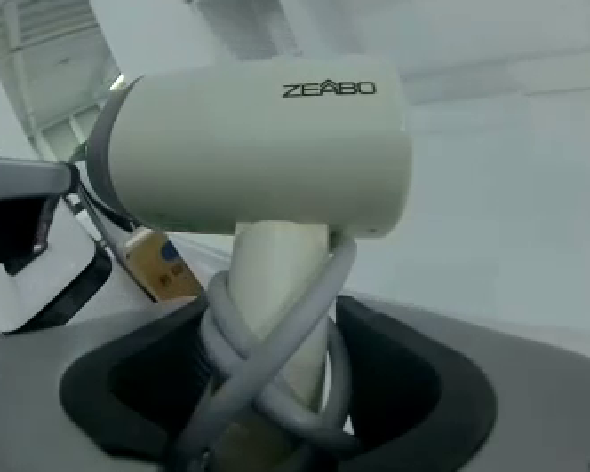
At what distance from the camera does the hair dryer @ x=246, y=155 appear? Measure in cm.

7.7 cm

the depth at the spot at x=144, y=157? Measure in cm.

8.2 cm

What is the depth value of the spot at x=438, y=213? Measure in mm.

333 mm

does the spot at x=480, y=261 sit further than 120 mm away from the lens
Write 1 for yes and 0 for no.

1

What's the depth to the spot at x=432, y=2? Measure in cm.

43.3 cm

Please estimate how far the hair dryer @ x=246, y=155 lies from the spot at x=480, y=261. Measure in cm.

28.1 cm

